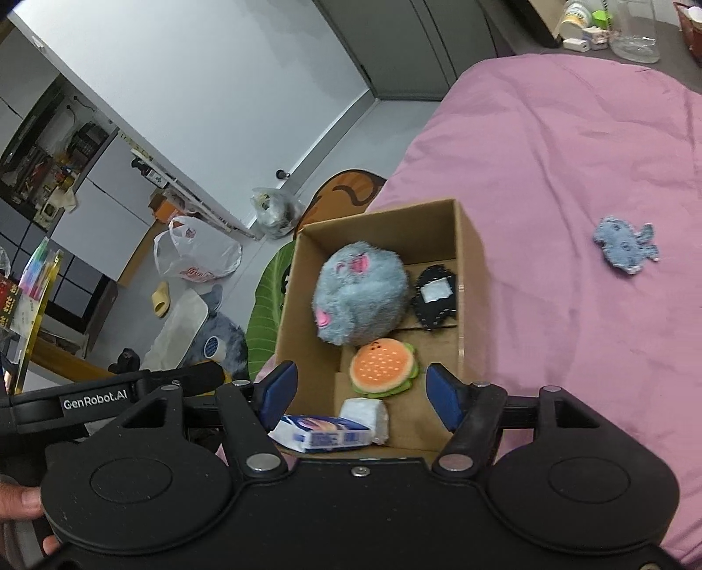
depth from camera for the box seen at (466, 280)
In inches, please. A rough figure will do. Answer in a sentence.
The distance between the lens and the box seen at (466, 280) is 8 inches.

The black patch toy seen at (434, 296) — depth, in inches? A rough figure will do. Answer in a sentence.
The depth of the black patch toy seen at (434, 296) is 11 inches.

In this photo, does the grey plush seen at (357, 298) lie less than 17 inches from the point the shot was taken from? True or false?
True

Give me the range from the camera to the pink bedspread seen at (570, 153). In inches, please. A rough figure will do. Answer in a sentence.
The pink bedspread seen at (570, 153) is at a depth of 12 inches.

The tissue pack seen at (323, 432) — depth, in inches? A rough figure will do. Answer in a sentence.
The camera is separated from the tissue pack seen at (323, 432) by 8 inches.

